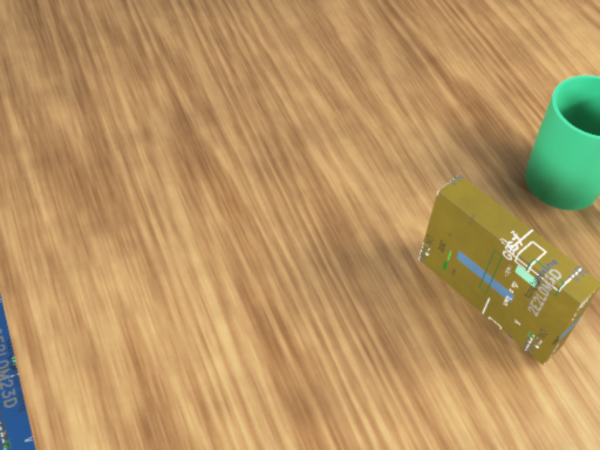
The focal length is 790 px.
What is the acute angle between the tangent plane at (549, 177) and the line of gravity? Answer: roughly 3°
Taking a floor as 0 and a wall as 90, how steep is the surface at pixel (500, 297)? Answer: roughly 90°
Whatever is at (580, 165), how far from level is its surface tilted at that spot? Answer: roughly 89°
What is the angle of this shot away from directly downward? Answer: roughly 37°
